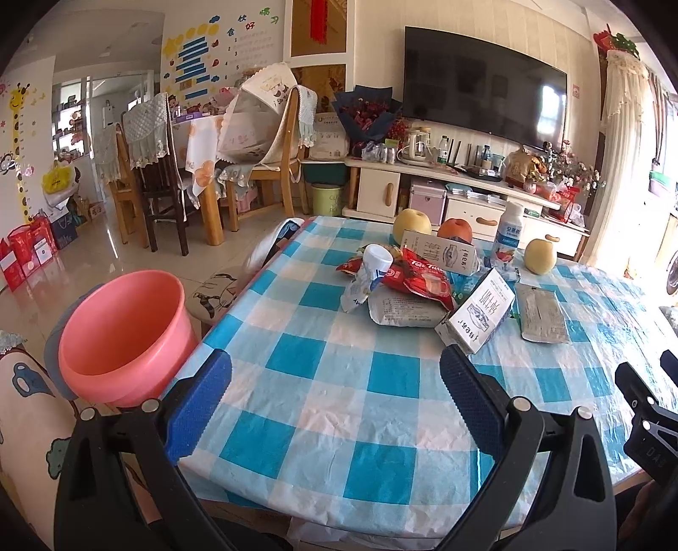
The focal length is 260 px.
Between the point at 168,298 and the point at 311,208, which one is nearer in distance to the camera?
the point at 168,298

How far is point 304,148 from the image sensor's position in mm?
1611

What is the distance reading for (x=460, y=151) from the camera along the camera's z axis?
4.887 ft

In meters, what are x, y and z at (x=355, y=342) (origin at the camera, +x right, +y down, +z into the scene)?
(0.026, 0.083, 0.320)

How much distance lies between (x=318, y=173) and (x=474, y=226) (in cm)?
106.5

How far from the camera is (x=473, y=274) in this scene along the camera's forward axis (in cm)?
41.4

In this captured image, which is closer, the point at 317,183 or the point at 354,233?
the point at 354,233

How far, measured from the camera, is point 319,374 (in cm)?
27.8

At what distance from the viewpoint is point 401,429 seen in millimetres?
220

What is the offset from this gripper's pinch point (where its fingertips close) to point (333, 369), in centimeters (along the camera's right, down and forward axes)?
(-0.1, 7.1, 15.3)

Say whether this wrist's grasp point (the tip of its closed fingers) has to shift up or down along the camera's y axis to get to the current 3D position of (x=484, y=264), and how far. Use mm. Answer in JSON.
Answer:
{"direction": "up", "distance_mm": 60}

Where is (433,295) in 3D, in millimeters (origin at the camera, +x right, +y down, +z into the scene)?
(130, 25, 328)

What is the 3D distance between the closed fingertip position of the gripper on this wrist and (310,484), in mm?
153

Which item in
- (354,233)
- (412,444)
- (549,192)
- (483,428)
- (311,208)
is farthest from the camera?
(311,208)

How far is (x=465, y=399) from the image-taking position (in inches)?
3.19

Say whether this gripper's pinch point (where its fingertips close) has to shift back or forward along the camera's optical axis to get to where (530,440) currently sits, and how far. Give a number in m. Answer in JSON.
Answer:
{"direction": "back", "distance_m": 0.086}

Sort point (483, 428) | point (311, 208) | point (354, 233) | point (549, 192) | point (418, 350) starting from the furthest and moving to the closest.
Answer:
point (311, 208) > point (549, 192) > point (354, 233) > point (418, 350) > point (483, 428)

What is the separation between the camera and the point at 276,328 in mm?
334

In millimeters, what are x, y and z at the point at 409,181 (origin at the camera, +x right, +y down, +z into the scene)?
(466, -598, 1507)

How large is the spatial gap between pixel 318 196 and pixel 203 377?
1.701m

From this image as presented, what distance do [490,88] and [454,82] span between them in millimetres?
257

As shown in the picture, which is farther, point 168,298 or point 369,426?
point 168,298

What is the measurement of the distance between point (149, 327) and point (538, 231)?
193.0 centimetres

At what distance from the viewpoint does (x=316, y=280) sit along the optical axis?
16.86 inches

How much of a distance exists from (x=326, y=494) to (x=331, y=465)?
30mm

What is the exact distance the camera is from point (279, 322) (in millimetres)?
344

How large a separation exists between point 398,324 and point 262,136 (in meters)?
1.419
